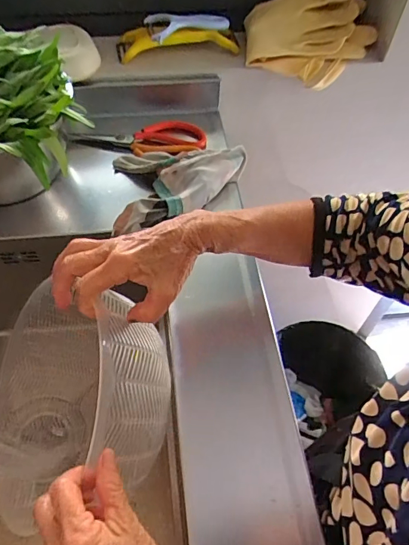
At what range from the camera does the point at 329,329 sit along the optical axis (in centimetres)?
109.8

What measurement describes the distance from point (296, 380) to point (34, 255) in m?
0.850

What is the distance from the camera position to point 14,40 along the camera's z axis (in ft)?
1.747

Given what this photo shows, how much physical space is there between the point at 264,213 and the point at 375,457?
0.219 metres

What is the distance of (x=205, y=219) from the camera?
0.392 metres

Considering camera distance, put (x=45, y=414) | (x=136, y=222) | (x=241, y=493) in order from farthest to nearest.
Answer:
1. (x=241, y=493)
2. (x=45, y=414)
3. (x=136, y=222)

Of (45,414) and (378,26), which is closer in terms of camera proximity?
(45,414)

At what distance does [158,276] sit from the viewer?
14.50 inches

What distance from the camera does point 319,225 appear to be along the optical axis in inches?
16.44

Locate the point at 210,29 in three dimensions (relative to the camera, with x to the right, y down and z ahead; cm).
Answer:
(0.8, -36.5, 65.9)

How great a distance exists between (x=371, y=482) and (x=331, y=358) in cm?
83.0

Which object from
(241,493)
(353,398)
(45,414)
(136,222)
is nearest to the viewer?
(136,222)

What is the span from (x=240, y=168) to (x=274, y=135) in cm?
32.0

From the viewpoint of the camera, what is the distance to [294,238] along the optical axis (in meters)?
0.423

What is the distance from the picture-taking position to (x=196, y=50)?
664mm

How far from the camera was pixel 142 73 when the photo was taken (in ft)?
2.103

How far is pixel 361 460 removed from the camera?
320 mm

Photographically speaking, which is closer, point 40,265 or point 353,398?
point 40,265

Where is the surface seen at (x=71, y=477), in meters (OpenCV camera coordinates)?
(-0.097, 0.150, 0.315)

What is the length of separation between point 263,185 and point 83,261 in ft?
2.451

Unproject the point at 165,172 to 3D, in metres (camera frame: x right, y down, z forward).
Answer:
(-0.051, -0.128, 0.556)

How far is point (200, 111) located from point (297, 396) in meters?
0.797

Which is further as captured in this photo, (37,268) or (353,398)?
(353,398)
